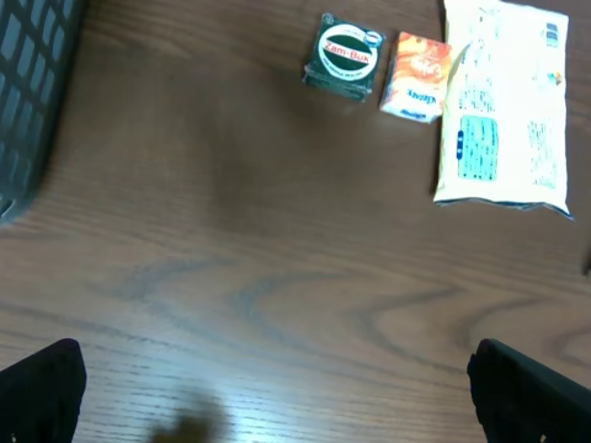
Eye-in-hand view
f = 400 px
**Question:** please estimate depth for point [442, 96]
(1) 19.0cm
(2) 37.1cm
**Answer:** 2

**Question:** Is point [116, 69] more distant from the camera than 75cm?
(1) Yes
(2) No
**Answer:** 2

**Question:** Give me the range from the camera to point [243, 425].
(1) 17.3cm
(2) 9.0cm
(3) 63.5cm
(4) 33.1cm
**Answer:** 4

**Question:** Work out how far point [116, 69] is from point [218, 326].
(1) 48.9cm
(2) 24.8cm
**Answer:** 2

